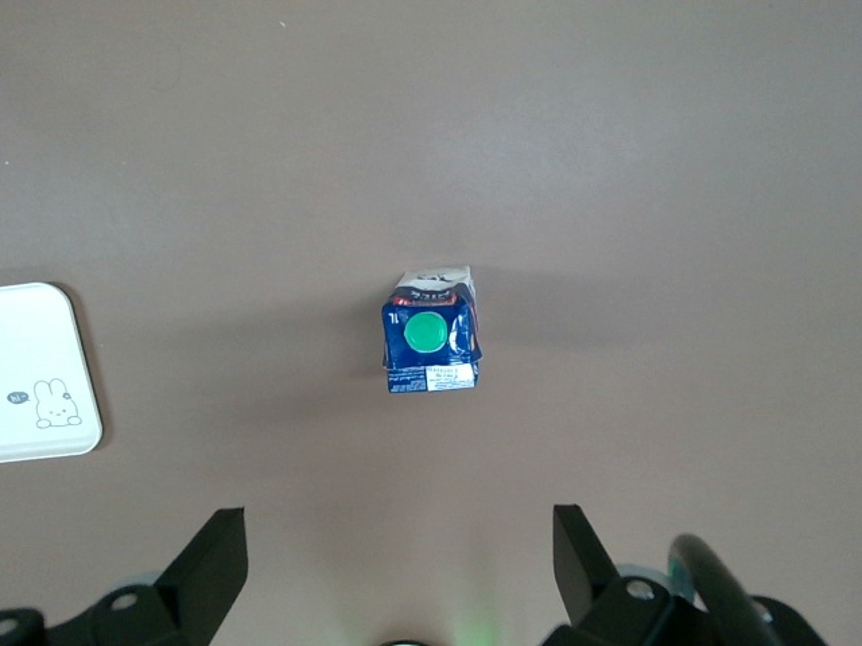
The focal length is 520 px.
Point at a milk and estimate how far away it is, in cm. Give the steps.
Location: (431, 343)
Edge pixels: (386, 333), (476, 326)
Size in the image = √((476 − 386)² + (333 − 326)²) = 90 px
Actual size ≈ 7.2 cm
Distance = focal length × actual size ÷ size in the image = 520 × 7.2 ÷ 90 = 41.6 cm
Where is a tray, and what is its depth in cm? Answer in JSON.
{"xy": [41, 378], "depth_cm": 63.8}
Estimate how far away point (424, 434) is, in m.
0.642
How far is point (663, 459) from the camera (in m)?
0.636
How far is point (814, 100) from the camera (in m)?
0.547
